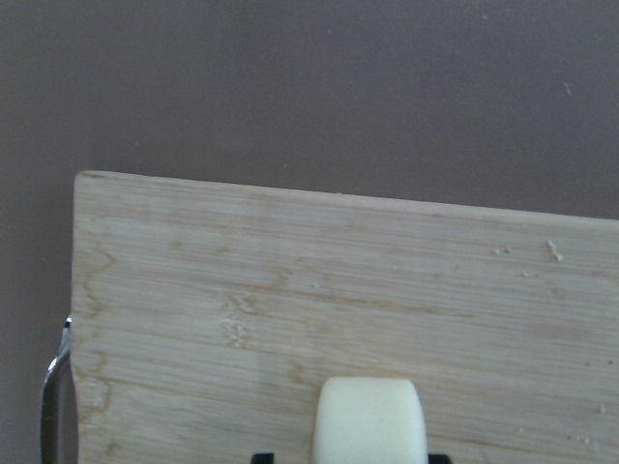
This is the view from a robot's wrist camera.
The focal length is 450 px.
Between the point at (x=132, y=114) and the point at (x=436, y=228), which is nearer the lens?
The point at (x=436, y=228).
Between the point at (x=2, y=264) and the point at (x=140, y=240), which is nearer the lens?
The point at (x=140, y=240).
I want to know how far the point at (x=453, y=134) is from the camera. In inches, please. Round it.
7 inches.
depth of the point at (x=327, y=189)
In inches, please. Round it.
7 inches.
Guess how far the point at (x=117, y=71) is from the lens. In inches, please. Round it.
8 inches.
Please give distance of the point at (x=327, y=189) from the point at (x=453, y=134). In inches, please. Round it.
2 inches.
